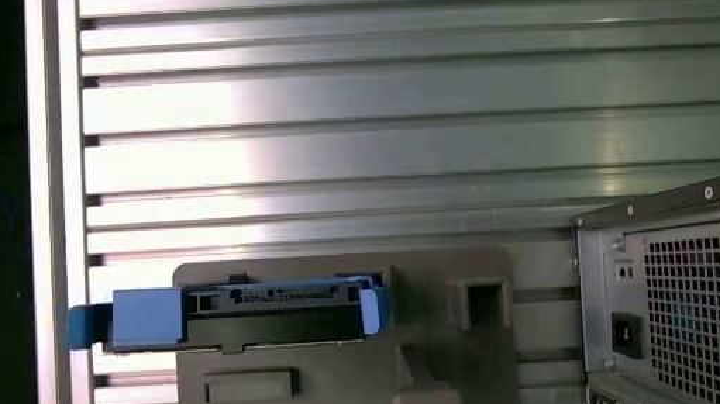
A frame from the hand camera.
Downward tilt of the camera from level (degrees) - 83°
